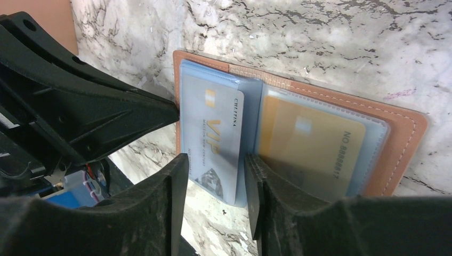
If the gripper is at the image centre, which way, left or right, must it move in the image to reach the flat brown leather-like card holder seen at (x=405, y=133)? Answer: right
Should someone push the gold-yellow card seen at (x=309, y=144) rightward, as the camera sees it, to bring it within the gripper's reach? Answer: no
